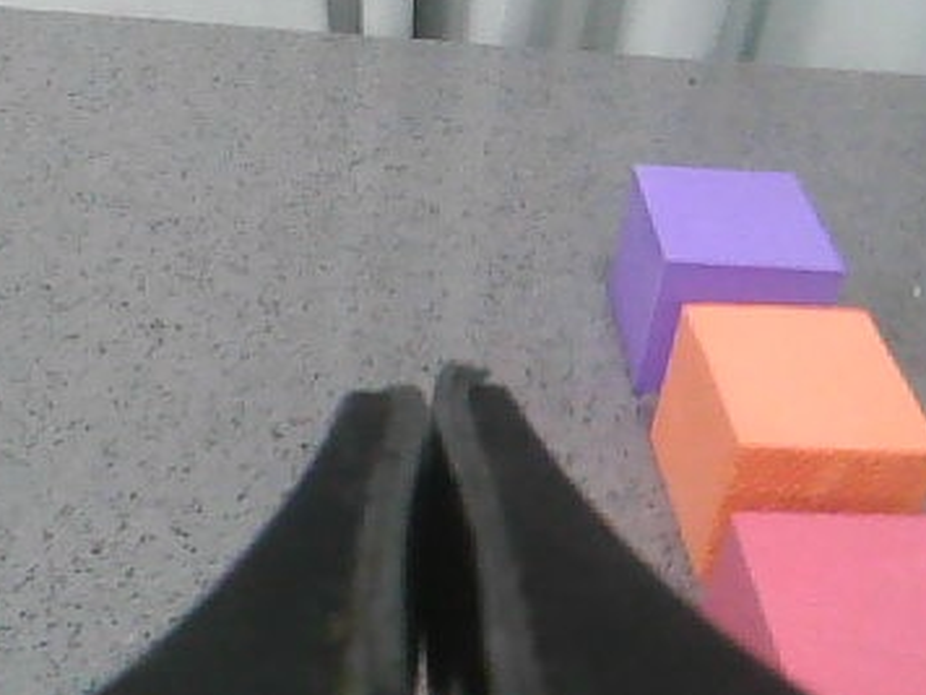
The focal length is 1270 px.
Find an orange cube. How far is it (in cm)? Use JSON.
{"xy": [789, 404], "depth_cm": 36.5}
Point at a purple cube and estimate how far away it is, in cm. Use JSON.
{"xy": [714, 235], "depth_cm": 43.6}
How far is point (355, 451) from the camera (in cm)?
10.2
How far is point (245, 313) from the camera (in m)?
0.472
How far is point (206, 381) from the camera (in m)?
0.440
